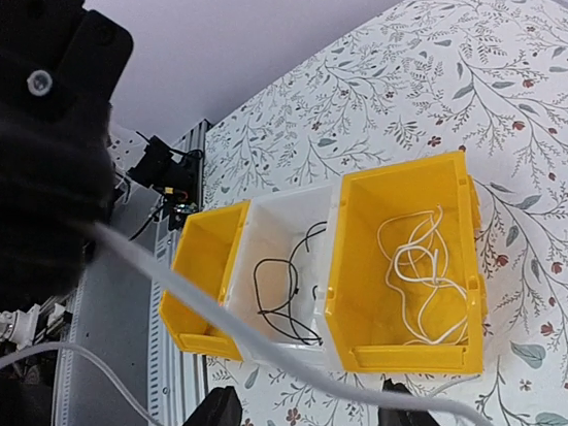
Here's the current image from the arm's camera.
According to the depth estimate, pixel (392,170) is 30.7 cm from the camera.
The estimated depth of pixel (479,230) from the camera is 30.4 cm.
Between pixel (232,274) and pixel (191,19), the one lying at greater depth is pixel (191,19).
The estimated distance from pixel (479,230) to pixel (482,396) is 15.7 cm.
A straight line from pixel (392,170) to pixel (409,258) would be 8.4 cm long.
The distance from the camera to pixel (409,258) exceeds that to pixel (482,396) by 8.9 cm.
